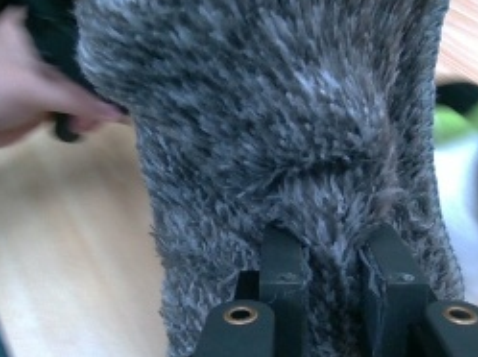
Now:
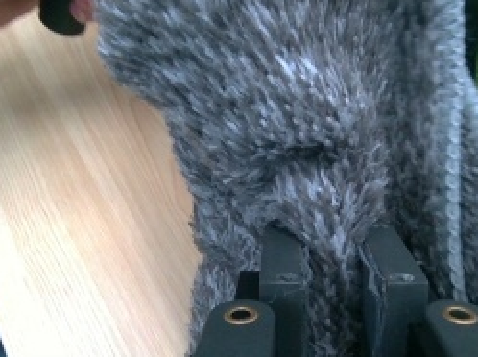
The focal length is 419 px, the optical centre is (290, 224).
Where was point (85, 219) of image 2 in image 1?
[86, 283]
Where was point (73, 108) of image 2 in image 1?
[74, 192]
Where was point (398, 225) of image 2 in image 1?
hidden
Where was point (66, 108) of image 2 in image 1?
[68, 193]
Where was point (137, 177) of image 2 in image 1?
[126, 247]
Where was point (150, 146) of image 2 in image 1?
[136, 222]
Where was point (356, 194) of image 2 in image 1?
moved
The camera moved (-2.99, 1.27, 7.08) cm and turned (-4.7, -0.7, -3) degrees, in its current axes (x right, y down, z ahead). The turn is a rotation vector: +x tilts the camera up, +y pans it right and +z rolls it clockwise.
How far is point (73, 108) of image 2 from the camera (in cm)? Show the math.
Match in image 1: (74, 192)
Lens distortion: small
Without the rotation = (74, 192) rotated by (4.7, 0.7, 3) degrees = (81, 146)
Shift in y = 146 - 108 = 38 px
Pixels from centre = 146 - 224 = -78 px
Depth = (focal length * move down - pixels from centre * move ahead) / shift = (419 * 1.27 - (-78) * 7.08) / 38 = (532.13 - (-552.24)) / 38 = 1084.37 / 38 = 28.5 cm
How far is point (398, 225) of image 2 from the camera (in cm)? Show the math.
Match in image 1: hidden, so can't triangulate
Depth by eye ≈ 10.6 cm
